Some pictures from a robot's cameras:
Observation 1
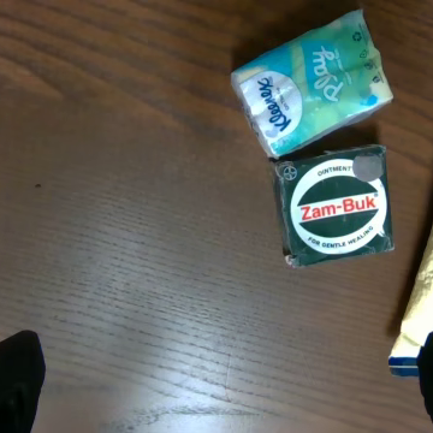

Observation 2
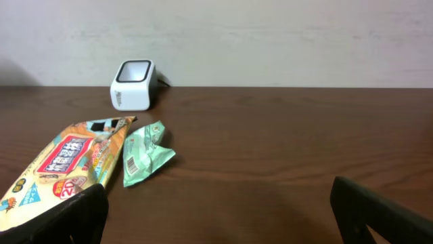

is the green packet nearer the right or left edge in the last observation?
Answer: Left.
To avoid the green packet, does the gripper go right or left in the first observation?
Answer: Left.
